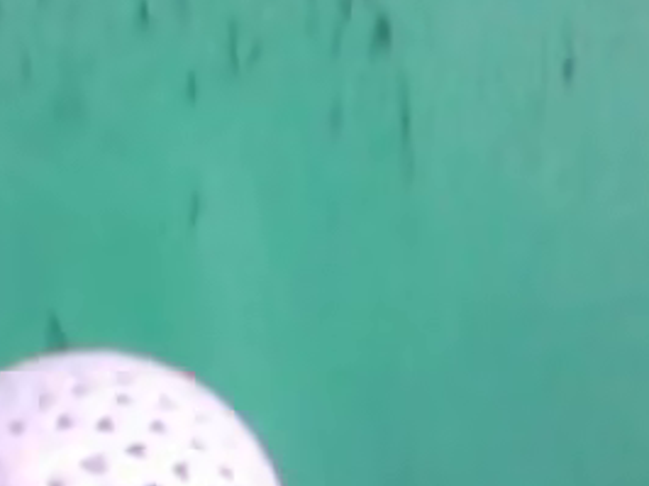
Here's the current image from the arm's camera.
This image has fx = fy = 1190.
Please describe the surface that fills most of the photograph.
Green, with scattered dark marks
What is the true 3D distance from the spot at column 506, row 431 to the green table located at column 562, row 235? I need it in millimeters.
23 mm
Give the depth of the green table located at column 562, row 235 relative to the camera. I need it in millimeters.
142 mm
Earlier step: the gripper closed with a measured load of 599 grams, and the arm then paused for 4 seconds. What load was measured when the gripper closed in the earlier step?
599 grams
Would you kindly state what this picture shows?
A rounded white object dotted with dark spots appears at the lower left against a green surface that bears dark streaks.
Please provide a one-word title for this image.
Spots
